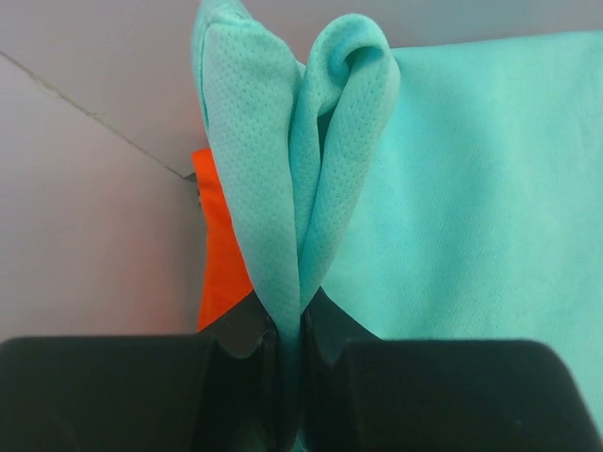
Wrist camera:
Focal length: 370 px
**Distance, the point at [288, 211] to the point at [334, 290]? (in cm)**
9.4

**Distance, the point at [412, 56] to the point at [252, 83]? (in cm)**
17.0

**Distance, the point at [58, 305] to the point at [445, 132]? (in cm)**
22.0

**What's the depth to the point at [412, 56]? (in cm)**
21.0

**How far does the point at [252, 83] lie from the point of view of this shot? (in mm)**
74

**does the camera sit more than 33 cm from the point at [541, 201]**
Nope.

